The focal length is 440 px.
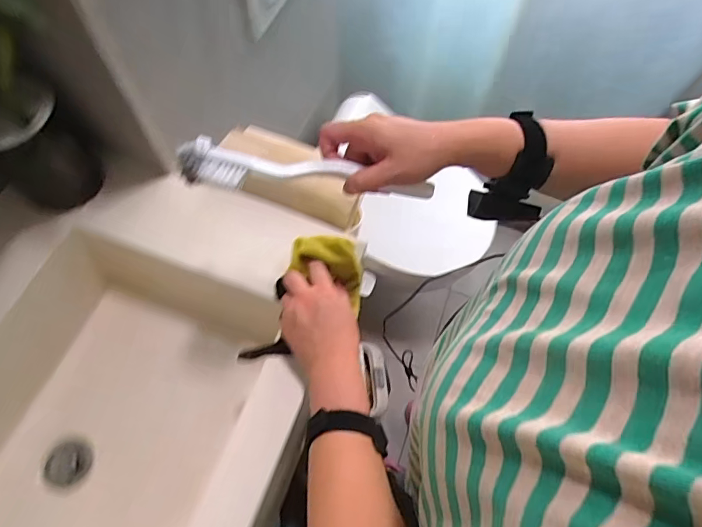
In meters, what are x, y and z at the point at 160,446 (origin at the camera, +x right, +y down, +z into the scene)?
(-0.273, 0.261, 0.627)

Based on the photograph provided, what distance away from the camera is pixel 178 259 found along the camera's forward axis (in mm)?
591

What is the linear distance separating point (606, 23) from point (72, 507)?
1356mm

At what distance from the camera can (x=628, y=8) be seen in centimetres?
94.4

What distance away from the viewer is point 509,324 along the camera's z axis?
26.2 centimetres

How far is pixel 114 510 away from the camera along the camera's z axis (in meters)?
0.59

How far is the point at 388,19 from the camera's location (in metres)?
1.32

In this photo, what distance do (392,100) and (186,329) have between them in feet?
4.22

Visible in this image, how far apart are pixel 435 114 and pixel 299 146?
1.13m

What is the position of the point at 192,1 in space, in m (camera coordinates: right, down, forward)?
(-0.200, -0.330, 0.552)

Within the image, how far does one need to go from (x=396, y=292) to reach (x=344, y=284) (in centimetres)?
80.5

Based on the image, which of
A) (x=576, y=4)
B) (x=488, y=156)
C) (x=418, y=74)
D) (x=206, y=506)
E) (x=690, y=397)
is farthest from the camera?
(x=418, y=74)

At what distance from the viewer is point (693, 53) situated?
102.2 cm

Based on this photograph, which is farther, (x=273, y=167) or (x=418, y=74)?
(x=418, y=74)

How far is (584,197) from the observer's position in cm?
28.3

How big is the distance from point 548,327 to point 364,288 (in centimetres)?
85.1

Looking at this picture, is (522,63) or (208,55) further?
(522,63)

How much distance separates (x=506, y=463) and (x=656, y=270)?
0.11 metres

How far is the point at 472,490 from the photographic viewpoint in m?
0.21

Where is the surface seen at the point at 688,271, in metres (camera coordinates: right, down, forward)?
(0.147, 0.004, 0.191)

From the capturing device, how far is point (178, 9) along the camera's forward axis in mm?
551

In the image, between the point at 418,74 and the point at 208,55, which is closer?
the point at 208,55

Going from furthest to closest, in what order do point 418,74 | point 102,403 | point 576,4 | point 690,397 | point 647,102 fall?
point 418,74 > point 647,102 > point 576,4 > point 102,403 > point 690,397
